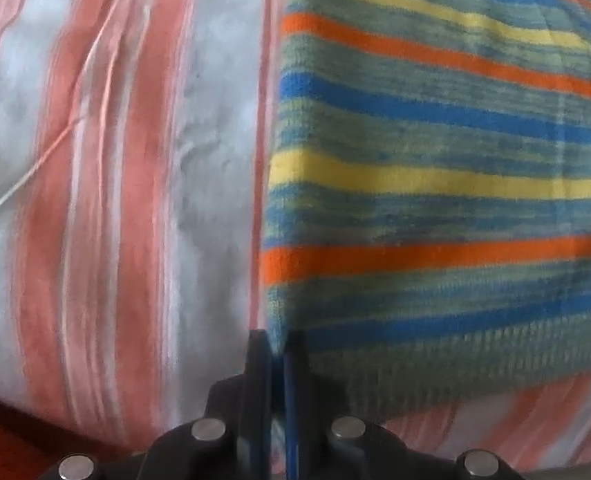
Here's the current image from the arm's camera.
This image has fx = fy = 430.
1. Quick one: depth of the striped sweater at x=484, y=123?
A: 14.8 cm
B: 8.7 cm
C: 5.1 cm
A
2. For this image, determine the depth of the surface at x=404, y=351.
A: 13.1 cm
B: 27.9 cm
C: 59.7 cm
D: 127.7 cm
A
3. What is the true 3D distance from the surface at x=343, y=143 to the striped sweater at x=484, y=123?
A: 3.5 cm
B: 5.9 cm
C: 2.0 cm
B
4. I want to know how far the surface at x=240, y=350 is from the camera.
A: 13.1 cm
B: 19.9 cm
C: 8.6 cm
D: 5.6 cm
A
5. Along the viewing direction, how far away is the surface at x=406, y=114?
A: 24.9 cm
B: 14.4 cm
B
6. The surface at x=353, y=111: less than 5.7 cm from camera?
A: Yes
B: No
B
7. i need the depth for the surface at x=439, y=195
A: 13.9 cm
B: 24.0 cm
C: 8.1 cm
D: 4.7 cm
A
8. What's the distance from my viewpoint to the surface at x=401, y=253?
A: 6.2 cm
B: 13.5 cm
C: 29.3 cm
B
